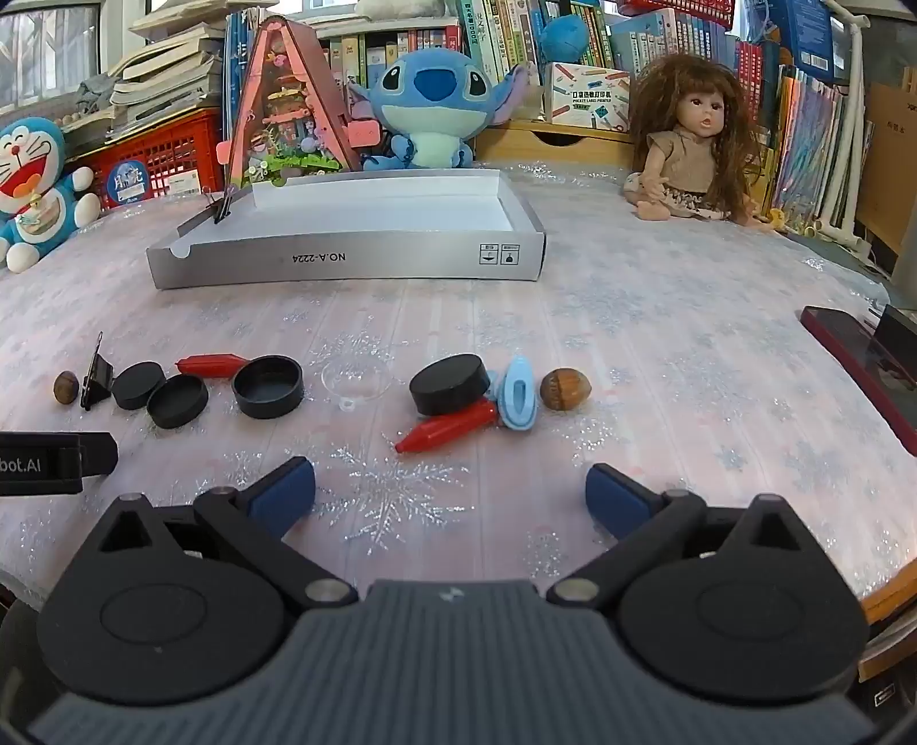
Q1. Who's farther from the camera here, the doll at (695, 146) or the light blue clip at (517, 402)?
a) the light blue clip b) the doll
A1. b)

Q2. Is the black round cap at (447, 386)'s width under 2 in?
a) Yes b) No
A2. a)

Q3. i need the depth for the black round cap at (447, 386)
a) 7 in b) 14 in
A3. a)

